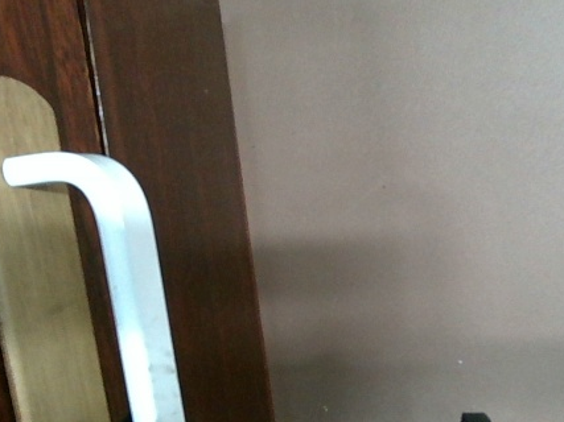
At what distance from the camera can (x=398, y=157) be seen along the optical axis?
0.825 ft

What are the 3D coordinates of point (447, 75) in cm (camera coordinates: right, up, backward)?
(7.8, 6.4, -24.0)

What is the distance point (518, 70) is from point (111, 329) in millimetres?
201

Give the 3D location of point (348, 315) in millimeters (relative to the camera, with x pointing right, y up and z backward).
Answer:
(35, -56, -268)

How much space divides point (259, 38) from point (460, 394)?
0.21 m

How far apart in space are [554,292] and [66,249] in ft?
0.68

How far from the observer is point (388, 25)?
24.8 centimetres

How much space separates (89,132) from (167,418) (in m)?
0.10

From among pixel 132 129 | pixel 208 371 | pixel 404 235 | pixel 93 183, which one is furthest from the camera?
pixel 404 235

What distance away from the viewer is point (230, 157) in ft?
0.89

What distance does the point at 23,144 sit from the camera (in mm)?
149

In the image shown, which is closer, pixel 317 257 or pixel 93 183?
pixel 93 183

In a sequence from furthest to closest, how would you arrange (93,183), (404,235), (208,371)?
1. (404,235)
2. (208,371)
3. (93,183)

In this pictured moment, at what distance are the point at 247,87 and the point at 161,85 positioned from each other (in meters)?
0.07

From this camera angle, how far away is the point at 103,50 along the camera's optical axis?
0.612 ft

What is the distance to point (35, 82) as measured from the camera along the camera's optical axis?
15.8 centimetres

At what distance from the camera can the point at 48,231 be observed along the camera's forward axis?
152mm

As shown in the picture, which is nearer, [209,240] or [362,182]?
[209,240]

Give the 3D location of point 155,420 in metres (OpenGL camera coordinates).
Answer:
(-0.032, -0.053, -0.130)

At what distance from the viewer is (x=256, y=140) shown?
0.28m

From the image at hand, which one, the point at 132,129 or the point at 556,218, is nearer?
the point at 132,129

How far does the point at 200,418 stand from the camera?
21.2 centimetres

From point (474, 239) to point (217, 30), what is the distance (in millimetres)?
167
